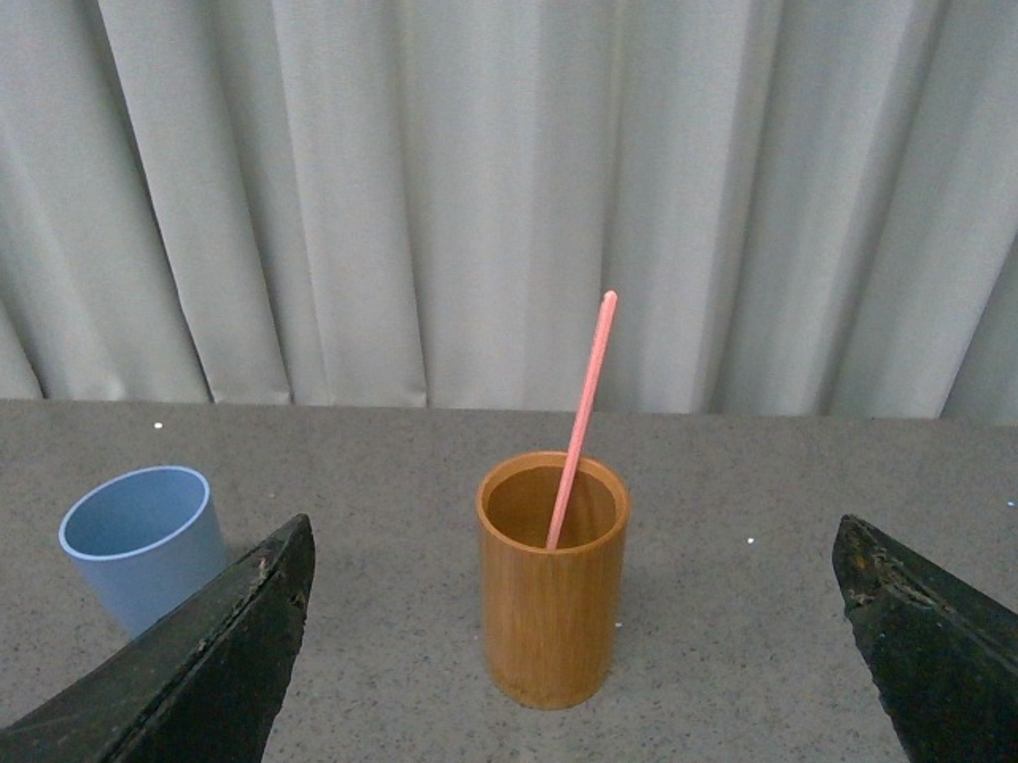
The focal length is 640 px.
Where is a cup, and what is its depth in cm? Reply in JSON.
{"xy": [549, 603], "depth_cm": 32.2}
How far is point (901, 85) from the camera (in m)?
0.495
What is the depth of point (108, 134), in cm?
52.3
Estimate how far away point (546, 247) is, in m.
0.555
